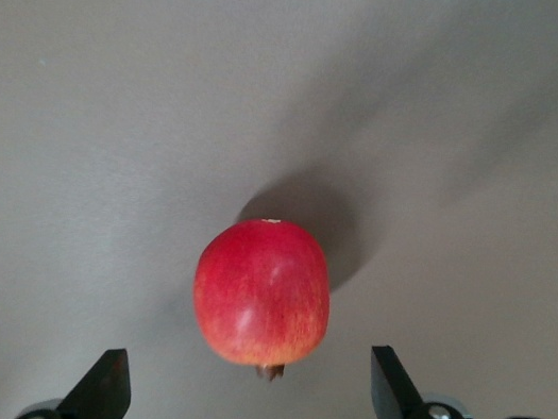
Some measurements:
camera to the spot at (134, 100) distance pls
Answer in inches. Reply in plain English.
The spot at (134, 100) is at a depth of 9.1 in.

So is the spot at (535, 357) further from the camera than 5 in, would you say?
Yep

camera distance: the spot at (315, 316) less than the spot at (542, 261)?
Yep

